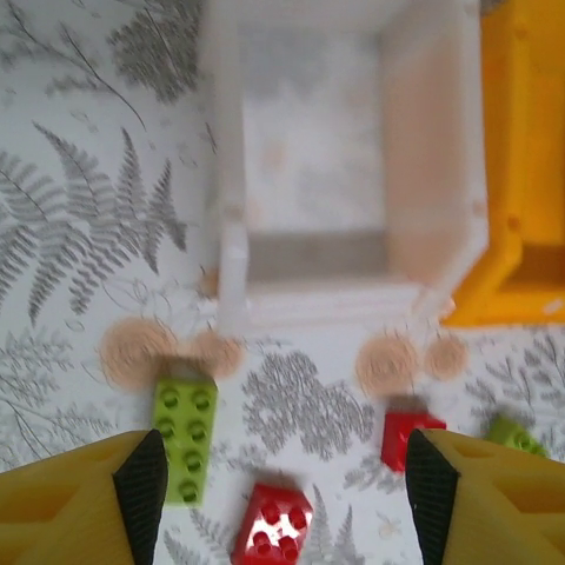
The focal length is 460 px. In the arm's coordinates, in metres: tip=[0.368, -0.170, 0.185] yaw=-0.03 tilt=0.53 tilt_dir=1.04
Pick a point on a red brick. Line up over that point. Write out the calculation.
Red brick: at (273, 524)
Going straight down, the gripper lands at: (203, 347)
Gap right in the picture ≈ 0.035 m
Gap up in the picture ≈ -0.096 m
Picture right, in the arm's axes = (cos(yaw), sin(yaw)) = (cos(-0.03), sin(-0.03)) = (1.000, -0.030)
Picture up, in the arm's axes = (-sin(yaw), cos(yaw)) = (0.030, 1.000)
Move = gap right × picture right + gap up × picture up = 0.035 × (1.000, -0.030) + (-0.096) × (0.030, 1.000) = (0.032, -0.097) m
New position = tip + move = (0.368, -0.170) + (0.032, -0.097) = (0.400, -0.267) m
Distance to move = √(0.032² + (-0.097)²) = 0.102 m
Lined up to begin with (within 0.02 m)? 0.102 ≥ 0.02, so no
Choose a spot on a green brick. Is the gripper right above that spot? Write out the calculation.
Green brick: at (185, 438)
Going straight down, the gripper lands at: (203, 347)
Gap right in the picture ≈ -0.012 m
Gap up in the picture ≈ -0.043 m
Picture right, in the arm's axes = (cos(yaw), sin(yaw)) = (cos(-0.03), sin(-0.03)) = (1.000, -0.030)
Picture up, in the arm's axes = (-sin(yaw), cos(yaw)) = (0.030, 1.000)
Move = gap right × picture right + gap up × picture up = -0.012 × (1.000, -0.030) + (-0.043) × (0.030, 1.000) = (-0.013, -0.043) m
New position = tip + move = (0.368, -0.170) + (-0.013, -0.043) = (0.355, -0.213) m
Distance to move = √((-0.013)² + (-0.043)²) = 0.045 m
Lined up (within 0.02 m)? 0.045 ≥ 0.02, so no
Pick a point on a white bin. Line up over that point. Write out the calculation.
White bin: at (314, 165)
Going straight down, the gripper lands at: (203, 347)
Gap right in the picture ≈ 0.066 m
Gap up in the picture ≈ 0.104 m
Picture right, in the arm's axes = (cos(yaw), sin(yaw)) = (cos(-0.03), sin(-0.03)) = (1.000, -0.030)
Picture up, in the arm's axes = (-sin(yaw), cos(yaw)) = (0.030, 1.000)
Move = gap right × picture right + gap up × picture up = 0.066 × (1.000, -0.030) + 0.104 × (0.030, 1.000) = (0.069, 0.102) m
New position = tip + move = (0.368, -0.170) + (0.069, 0.102) = (0.437, -0.068) m
Distance to move = √(0.069² + 0.102²) = 0.123 m
Lined up to begin with (within 0.02 m)? 0.123 ≥ 0.02, so no
